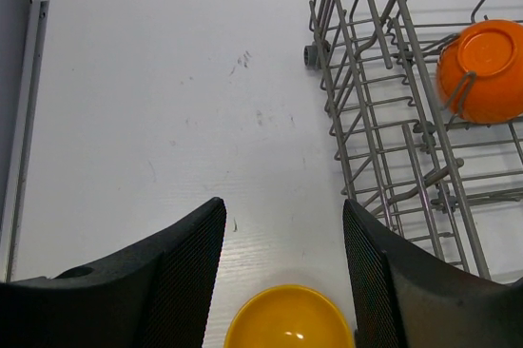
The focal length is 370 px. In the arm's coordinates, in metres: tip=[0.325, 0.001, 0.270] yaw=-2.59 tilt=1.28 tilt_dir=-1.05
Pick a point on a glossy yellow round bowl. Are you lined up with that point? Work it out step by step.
Glossy yellow round bowl: at (289, 339)
Where the gripper would land, going straight down: (266, 274)
Error right in the image ≈ 0.023 m
Error up in the image ≈ -0.062 m
Image right, in the arm's axes = (cos(yaw), sin(yaw)) = (cos(-2.59), sin(-2.59)) = (-0.852, -0.524)
Image up, in the arm's axes = (-sin(yaw), cos(yaw)) = (0.524, -0.852)
Move = error right × image right + error up × image up = 0.023 × (-0.852, -0.524) + (-0.062) × (0.524, -0.852) = (-0.052, 0.041) m
New position = tip + move = (0.325, 0.001) + (-0.052, 0.041) = (0.273, 0.042) m
Length of the move = √((-0.052)² + 0.041²) = 0.066 m
Lined up (within 0.02 m)? 0.066 ≥ 0.02, so no
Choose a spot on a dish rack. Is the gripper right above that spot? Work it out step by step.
Dish rack: at (400, 164)
Where the gripper would land, going straight down: (266, 274)
Error right in the image ≈ 0.151 m
Error up in the image ≈ 0.125 m
Image right, in the arm's axes = (cos(yaw), sin(yaw)) = (cos(-2.59), sin(-2.59)) = (-0.852, -0.524)
Image up, in the arm's axes = (-sin(yaw), cos(yaw)) = (0.524, -0.852)
Move = error right × image right + error up × image up = 0.151 × (-0.852, -0.524) + 0.125 × (0.524, -0.852) = (-0.063, -0.186) m
New position = tip + move = (0.325, 0.001) + (-0.063, -0.186) = (0.262, -0.185) m
Length of the move = √((-0.063)² + (-0.186)²) = 0.196 m
Lined up (within 0.02 m)? 0.196 ≥ 0.02, so no
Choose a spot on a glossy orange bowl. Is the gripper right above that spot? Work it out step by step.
Glossy orange bowl: at (509, 60)
Where the gripper would land, going straight down: (266, 274)
Error right in the image ≈ 0.227 m
Error up in the image ≈ 0.194 m
Image right, in the arm's axes = (cos(yaw), sin(yaw)) = (cos(-2.59), sin(-2.59)) = (-0.852, -0.524)
Image up, in the arm's axes = (-sin(yaw), cos(yaw)) = (0.524, -0.852)
Move = error right × image right + error up × image up = 0.227 × (-0.852, -0.524) + 0.194 × (0.524, -0.852) = (-0.092, -0.284) m
New position = tip + move = (0.325, 0.001) + (-0.092, -0.284) = (0.233, -0.283) m
Length of the move = √((-0.092)² + (-0.284)²) = 0.299 m
Lined up (within 0.02 m)? 0.299 ≥ 0.02, so no
